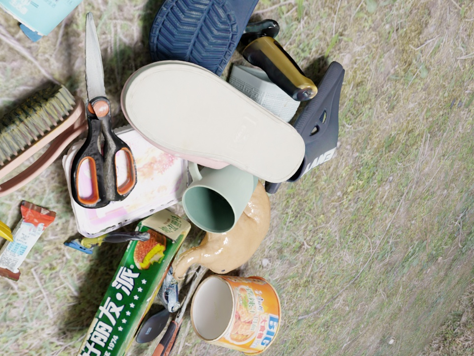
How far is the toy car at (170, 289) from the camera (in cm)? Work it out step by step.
Edges: (169, 267), (174, 312)
Real size ≈ 7.7 cm
Size in the image = sqrt((174 - 169)^2 + (312 - 267)^2) = 45 px
Focal length ≈ 450 px
Depth = focal length * real size / size in the image = 450 * 7.7 / 45 = 77.0 cm
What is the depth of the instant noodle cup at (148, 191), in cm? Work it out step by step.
Edges: (70, 200), (187, 162)
Real size ≈ 16.7 cm
Size in the image = sqrt((187 - 70)^2 + (200 - 162)^2) = 123 px
Depth = focal length * real size / size in the image = 450 * 16.7 / 123 = 61.1 cm
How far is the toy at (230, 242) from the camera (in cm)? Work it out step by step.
Edges: (176, 279), (267, 194)
Real size ≈ 20.5 cm
Size in the image = sqrt((267 - 176)^2 + (279 - 194)^2) = 125 px
Depth = focal length * real size / size in the image = 450 * 20.5 / 125 = 73.8 cm
